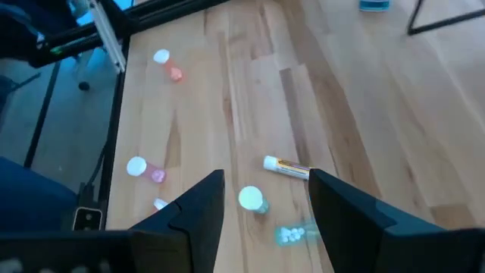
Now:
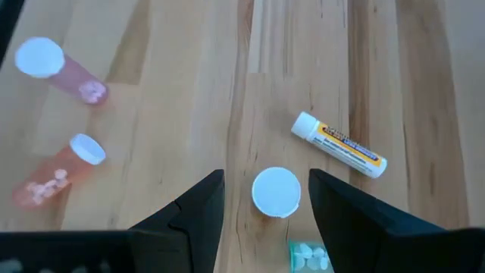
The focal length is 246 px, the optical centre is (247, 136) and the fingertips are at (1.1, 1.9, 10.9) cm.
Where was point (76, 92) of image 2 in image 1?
[151, 178]
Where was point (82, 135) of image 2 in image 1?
[158, 199]
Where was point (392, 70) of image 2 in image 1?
[315, 117]
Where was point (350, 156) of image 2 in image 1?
[297, 173]
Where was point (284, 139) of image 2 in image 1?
[262, 172]
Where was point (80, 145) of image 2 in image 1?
[159, 204]
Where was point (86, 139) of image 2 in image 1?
[160, 200]
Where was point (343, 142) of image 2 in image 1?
[292, 166]
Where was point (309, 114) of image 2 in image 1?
[271, 156]
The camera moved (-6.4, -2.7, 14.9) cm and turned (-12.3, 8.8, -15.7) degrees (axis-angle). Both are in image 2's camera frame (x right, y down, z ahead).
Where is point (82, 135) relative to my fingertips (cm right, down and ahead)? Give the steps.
In image 1: (158, 199)
Lens distortion: small
With the camera's turn undone = (158, 199) rotated by (12.3, -8.8, 15.7) degrees = (108, 115)
Disparity in x = 108 - 82 = 26 px
Pixels from centre = 108 - 247 = -139 px
Depth = (focal length · move right - pixels from centre · move ahead) / disparity = (246 · (-6.4) - (-139) · 14.9) / 26 = (-1574.4 - (-2071.1)) / 26 = 496.7 / 26 = 19.1 cm
Right of the camera = (x - centre x) · depth / focal length = (82 - 247) · 19.1 / 246 = -12.8 cm
Down from the camera = (y - centre y) · depth / focal length = (135 - 136) · 19.1 / 246 = -0.1 cm
Offset = (right, down, depth) - fingertips = (-12.8, -0.1, 19.1) - (1.1, 1.9, 10.9) = (-13.9, -2.0, 8.2) cm
Between the fingers? no
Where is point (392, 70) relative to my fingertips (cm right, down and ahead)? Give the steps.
In image 1: (315, 117)
Lens distortion: small
With the camera's turn undone = (315, 117) rotated by (12.3, -8.8, 15.7) degrees = (287, 79)
Disparity in x = 287 - 392 = -105 px
Pixels from centre = 287 - 247 = 40 px
Depth = (focal length · move right - pixels from centre · move ahead) / disparity = (246 · (-6.4) - 40 · 14.9) / (-105) = (-1574.4 - 596) / (-105) = -2170.4 / (-105) = 20.7 cm
Right of the camera ≈ 12.4 cm
Down from the camera ≈ -5.6 cm
Offset = (right, down, depth) - fingertips = (12.4, -5.6, 20.7) - (1.1, 1.9, 10.9) = (11.3, -7.5, 9.8) cm
Between the fingers? no
